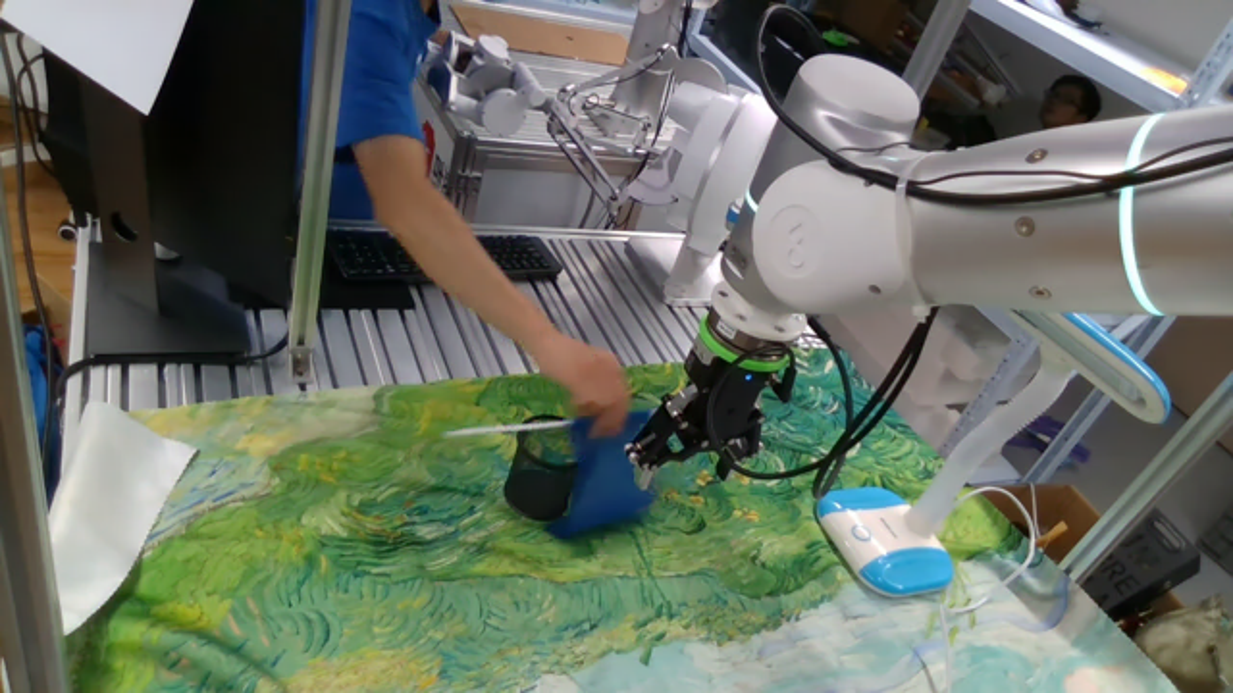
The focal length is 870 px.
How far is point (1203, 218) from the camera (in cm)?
38.1
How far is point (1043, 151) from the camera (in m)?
0.446
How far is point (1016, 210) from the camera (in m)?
0.445
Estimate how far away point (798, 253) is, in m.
0.552
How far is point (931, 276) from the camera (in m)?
0.494
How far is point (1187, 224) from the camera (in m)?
0.386
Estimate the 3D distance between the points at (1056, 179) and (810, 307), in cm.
17.0
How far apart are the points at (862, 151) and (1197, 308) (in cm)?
25.0
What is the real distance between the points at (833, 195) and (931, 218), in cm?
6.6
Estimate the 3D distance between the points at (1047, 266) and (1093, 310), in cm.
3.8
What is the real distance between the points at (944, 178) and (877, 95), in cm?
17.1
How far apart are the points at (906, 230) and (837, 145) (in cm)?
15.7
